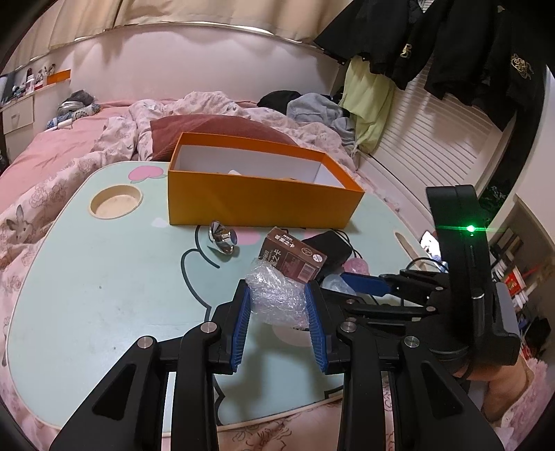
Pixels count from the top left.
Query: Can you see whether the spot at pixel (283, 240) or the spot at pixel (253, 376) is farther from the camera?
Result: The spot at pixel (283, 240).
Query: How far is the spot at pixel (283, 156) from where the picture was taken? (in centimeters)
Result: Roughly 32.9 centimeters.
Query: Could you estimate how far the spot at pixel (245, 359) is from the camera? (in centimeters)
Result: Roughly 13.7 centimeters.
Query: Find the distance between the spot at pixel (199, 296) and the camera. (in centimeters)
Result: Roughly 16.6 centimeters.
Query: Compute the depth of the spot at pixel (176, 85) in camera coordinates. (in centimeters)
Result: Roughly 98.1 centimeters.
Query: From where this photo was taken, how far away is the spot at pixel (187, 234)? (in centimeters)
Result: Roughly 21.4 centimeters.
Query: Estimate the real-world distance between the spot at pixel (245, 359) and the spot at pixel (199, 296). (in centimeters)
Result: Roughly 6.5 centimeters.
